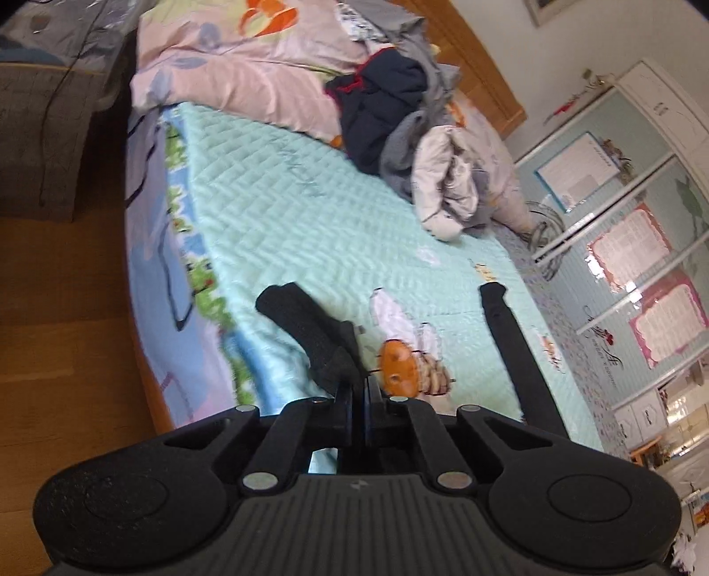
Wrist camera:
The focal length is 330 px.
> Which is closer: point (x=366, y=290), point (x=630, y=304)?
Point (x=366, y=290).
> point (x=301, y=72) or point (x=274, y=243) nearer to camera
Point (x=274, y=243).
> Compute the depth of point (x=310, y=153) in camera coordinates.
0.447 m.
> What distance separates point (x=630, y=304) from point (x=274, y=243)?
2.620 m.
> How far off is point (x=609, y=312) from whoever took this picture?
1.972 m.
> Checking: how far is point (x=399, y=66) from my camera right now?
0.469 m.
